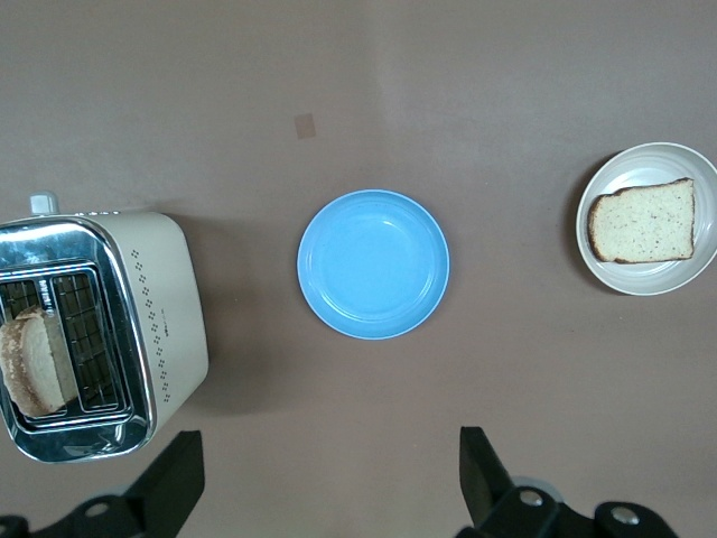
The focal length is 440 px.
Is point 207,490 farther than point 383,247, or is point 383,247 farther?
point 207,490

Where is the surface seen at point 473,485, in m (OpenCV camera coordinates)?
(0.033, 0.064, 0.130)

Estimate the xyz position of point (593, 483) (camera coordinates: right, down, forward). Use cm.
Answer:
(34.9, 31.7, 64.9)

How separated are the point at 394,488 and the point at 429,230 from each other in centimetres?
38.9

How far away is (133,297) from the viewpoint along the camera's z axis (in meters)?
0.425

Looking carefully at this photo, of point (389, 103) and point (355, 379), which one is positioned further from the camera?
point (355, 379)

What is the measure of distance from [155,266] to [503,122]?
46.2cm

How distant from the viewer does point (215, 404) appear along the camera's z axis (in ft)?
2.055

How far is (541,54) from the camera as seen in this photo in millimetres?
550

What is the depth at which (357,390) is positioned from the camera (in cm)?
62.3

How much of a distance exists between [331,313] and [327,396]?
12.8 cm

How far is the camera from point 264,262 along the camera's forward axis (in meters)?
0.593

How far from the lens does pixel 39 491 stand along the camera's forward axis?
0.644m

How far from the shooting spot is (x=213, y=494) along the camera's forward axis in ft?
2.136

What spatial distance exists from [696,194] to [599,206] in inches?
4.97

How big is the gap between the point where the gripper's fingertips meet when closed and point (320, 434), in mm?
504

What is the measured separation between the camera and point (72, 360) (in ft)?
1.410

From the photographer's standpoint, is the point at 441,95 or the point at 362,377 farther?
the point at 362,377

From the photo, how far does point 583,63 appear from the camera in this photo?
0.552 m

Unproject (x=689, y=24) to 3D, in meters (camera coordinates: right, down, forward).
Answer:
(0.412, -0.314, 0.545)

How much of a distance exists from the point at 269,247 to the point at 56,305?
251 mm

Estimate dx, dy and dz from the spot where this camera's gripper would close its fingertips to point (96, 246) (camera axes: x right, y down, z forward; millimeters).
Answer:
(-239, -88, 241)

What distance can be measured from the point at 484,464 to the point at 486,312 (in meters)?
0.503

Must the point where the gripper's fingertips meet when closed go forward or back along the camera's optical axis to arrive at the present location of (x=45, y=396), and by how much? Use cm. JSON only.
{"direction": "forward", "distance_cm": 24.0}

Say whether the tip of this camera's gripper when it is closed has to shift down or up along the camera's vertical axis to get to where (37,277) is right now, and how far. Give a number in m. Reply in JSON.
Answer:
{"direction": "up", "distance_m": 0.059}
